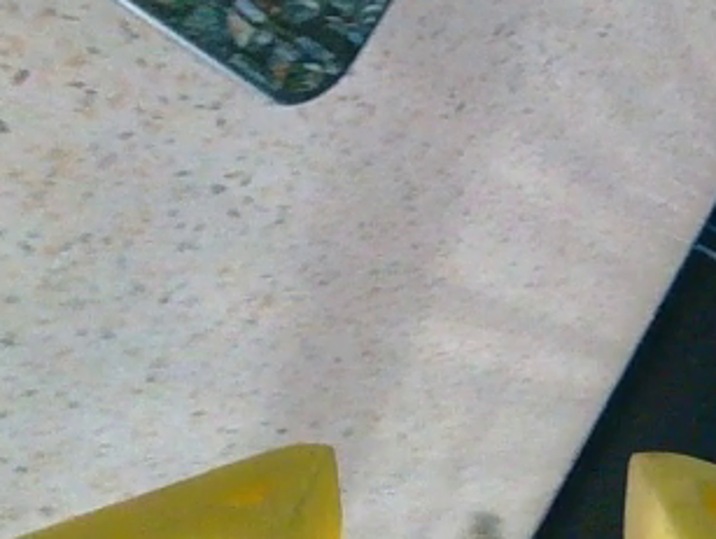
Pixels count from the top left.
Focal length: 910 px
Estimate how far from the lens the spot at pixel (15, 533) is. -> Looks like 26.9 centimeters.
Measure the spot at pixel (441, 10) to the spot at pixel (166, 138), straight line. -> Close to 10.8 centimeters.
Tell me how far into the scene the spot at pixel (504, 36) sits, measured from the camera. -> About 32.9 centimeters from the camera.
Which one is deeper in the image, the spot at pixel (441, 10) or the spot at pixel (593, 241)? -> The spot at pixel (593, 241) is more distant.
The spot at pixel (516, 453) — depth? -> About 56.7 centimeters.
